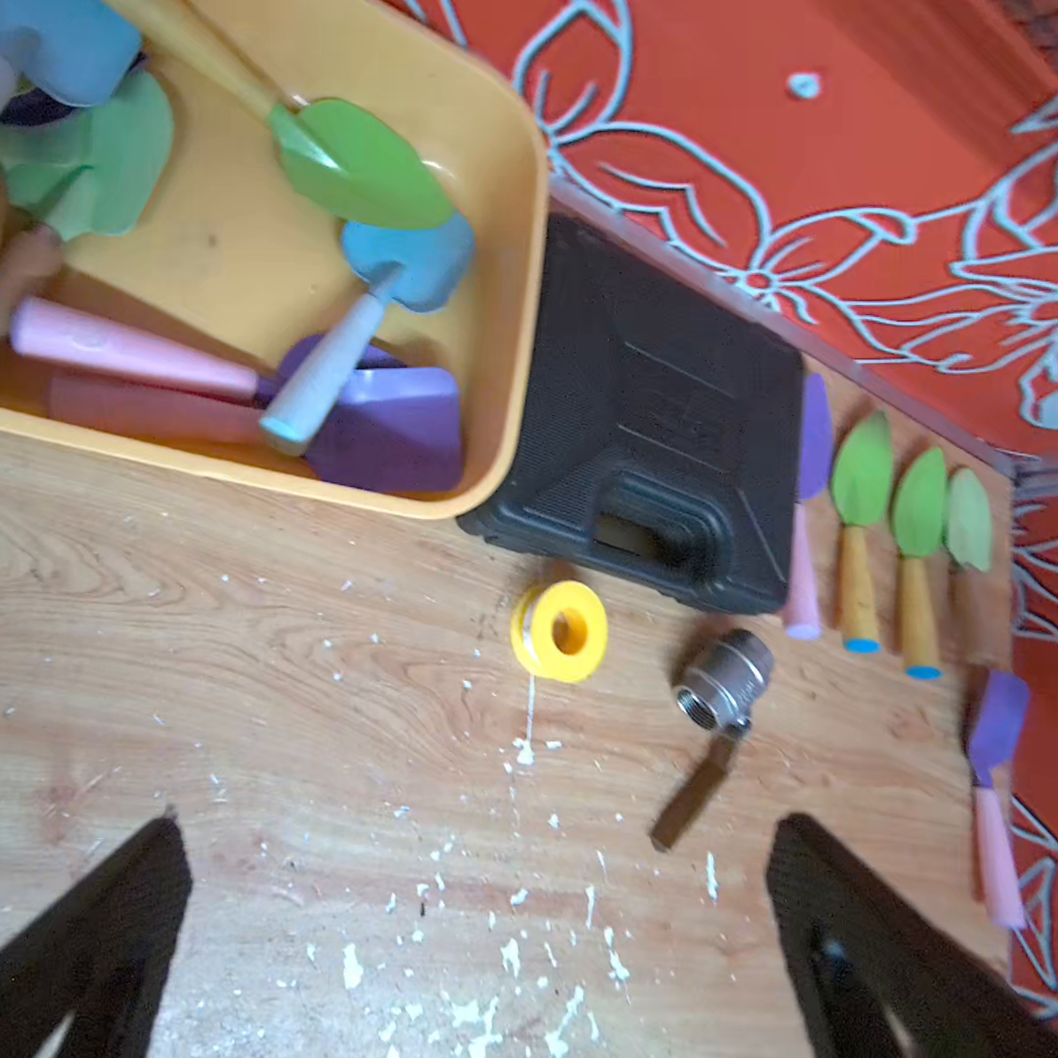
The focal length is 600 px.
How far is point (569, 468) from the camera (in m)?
0.336
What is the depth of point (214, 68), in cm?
31.1
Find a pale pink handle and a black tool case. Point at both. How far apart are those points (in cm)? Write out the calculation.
Pale pink handle: pixel (999, 871), depth ~ 53.8 cm
Black tool case: pixel (650, 483), depth ~ 36.0 cm
Offset in the image plane ~ 48.8 cm
Depth offset = 53.8 - 36.0 = 17.8 cm
Total distance = sqrt(offset in the image plane**2 + depth offset**2) = sqrt(48.8**2 + 17.8**2) = 51.9 cm
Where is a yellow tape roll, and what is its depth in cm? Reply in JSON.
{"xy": [561, 612], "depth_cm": 39.1}
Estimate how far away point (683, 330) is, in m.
0.388
